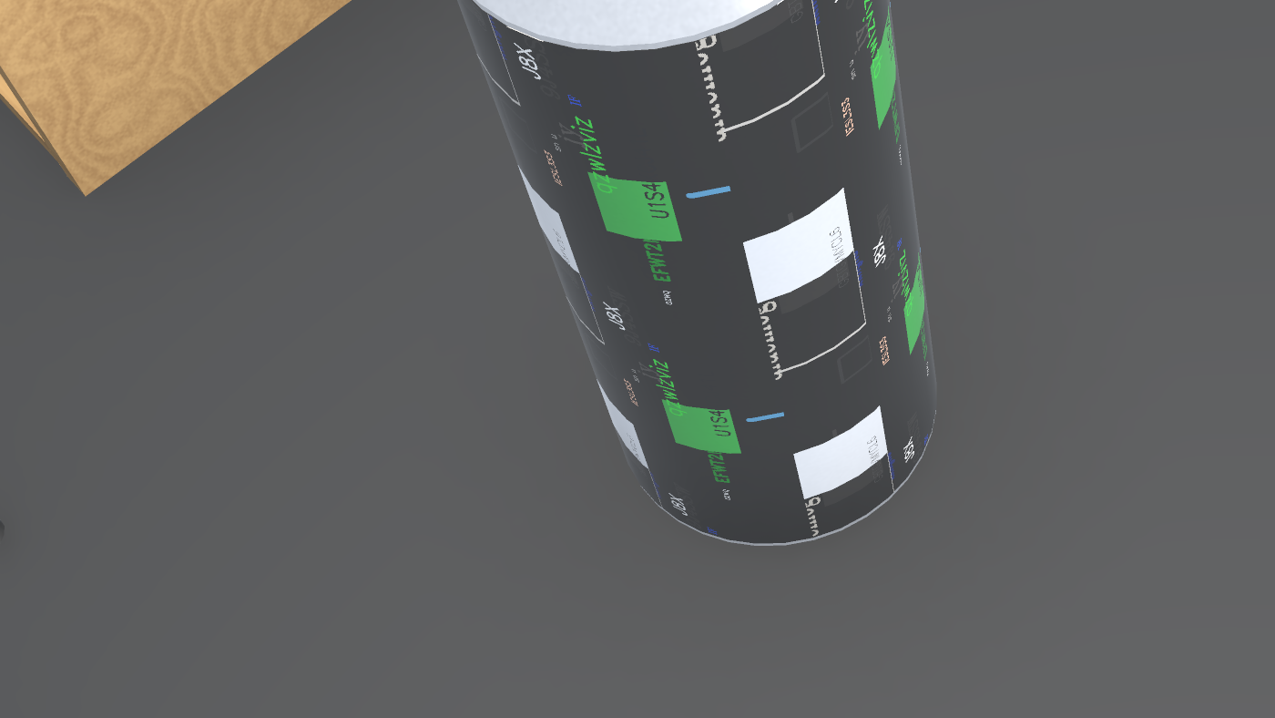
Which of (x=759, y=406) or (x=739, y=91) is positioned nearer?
(x=739, y=91)

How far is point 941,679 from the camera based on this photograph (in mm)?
349

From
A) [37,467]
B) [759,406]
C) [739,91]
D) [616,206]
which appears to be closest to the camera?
[739,91]

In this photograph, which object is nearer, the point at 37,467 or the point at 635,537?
the point at 635,537

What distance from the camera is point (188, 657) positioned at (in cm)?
37.4

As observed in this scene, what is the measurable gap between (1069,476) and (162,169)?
0.596ft

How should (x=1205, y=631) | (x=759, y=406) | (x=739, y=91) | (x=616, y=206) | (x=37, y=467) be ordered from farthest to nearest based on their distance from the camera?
(x=37, y=467), (x=1205, y=631), (x=759, y=406), (x=616, y=206), (x=739, y=91)

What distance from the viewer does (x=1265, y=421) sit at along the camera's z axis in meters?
0.362

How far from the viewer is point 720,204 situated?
282 mm

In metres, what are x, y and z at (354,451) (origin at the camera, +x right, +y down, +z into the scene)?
(-0.049, 0.016, 0.389)

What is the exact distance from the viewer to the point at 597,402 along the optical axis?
386 mm

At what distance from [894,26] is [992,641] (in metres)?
0.125

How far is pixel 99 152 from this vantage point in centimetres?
42.5

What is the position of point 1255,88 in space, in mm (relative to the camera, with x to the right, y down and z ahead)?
(108, -47, 396)

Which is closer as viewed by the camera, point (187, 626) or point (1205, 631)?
point (1205, 631)

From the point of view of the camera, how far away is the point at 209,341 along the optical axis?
40.7 centimetres

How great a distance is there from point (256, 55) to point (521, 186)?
63mm

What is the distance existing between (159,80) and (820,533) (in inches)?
6.18

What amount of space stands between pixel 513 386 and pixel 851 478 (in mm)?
70

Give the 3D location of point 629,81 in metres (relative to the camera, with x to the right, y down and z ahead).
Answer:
(-0.001, -0.032, 0.261)

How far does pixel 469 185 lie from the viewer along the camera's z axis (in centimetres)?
41.5

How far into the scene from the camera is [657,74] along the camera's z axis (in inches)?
10.23

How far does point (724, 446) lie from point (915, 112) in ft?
0.325
